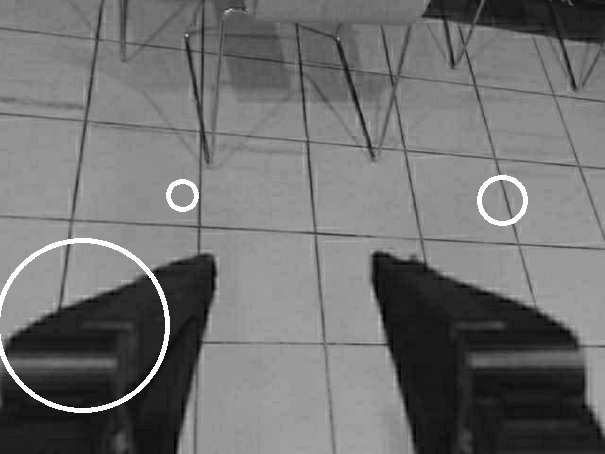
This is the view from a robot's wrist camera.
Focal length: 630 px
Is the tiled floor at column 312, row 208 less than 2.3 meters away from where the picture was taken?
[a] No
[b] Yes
[b] Yes
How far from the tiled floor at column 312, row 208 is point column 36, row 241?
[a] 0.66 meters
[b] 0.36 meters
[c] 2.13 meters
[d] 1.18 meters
[a] 0.66 meters
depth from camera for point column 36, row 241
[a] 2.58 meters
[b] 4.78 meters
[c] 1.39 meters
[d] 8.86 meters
[c] 1.39 meters
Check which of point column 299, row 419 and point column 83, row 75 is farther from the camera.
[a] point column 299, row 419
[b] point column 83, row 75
[b] point column 83, row 75
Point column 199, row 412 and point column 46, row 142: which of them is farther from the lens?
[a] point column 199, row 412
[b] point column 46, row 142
[b] point column 46, row 142
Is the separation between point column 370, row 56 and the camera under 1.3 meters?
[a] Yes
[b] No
[b] No
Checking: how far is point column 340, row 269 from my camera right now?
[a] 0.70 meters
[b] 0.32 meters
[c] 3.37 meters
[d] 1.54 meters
[d] 1.54 meters
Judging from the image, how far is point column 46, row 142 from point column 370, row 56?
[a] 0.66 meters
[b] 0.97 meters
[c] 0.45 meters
[b] 0.97 meters
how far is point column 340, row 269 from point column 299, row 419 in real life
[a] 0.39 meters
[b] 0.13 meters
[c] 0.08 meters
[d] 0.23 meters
[a] 0.39 meters
